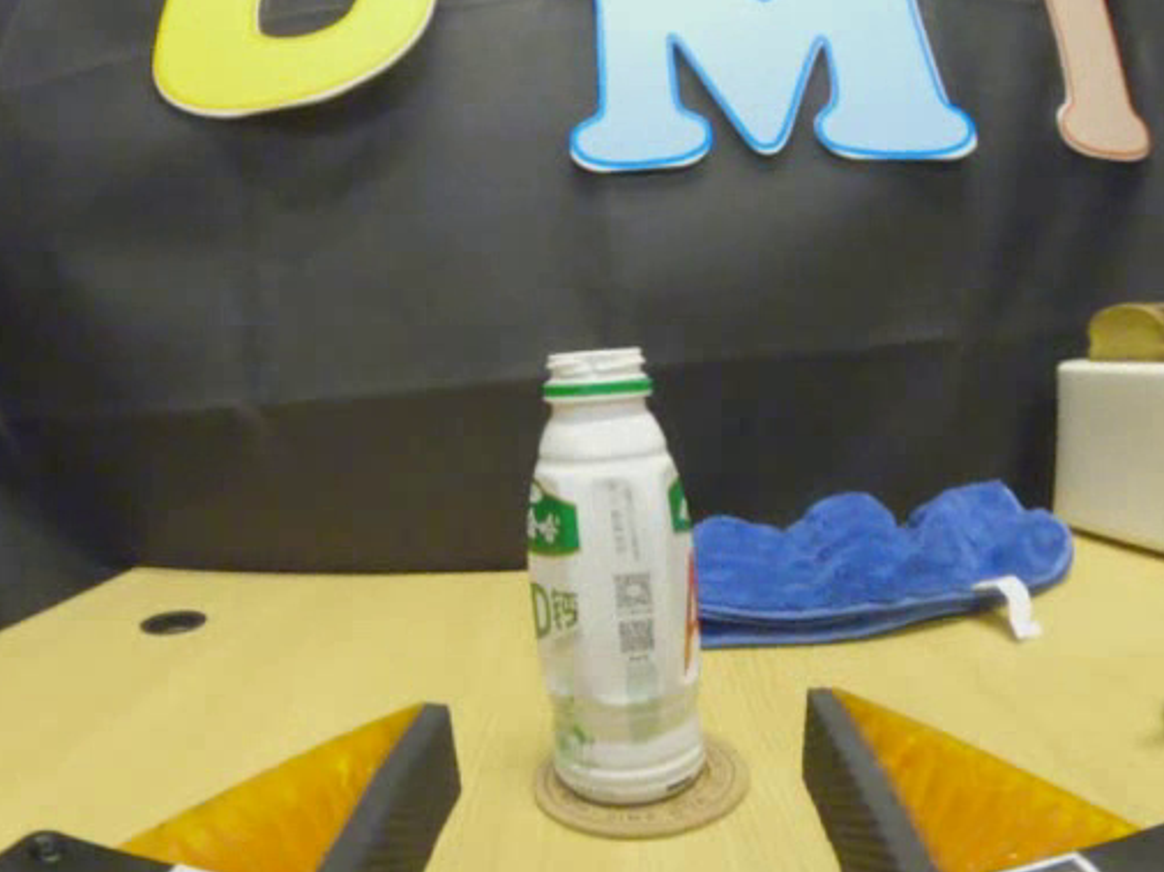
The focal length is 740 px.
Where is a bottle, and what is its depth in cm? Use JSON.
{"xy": [616, 614], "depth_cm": 25.9}
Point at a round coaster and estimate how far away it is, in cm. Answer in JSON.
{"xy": [697, 803], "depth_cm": 27.0}
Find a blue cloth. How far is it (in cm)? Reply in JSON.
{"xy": [851, 573], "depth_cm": 44.0}
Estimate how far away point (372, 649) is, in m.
0.47
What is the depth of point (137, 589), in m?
0.60
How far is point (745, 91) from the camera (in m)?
0.61
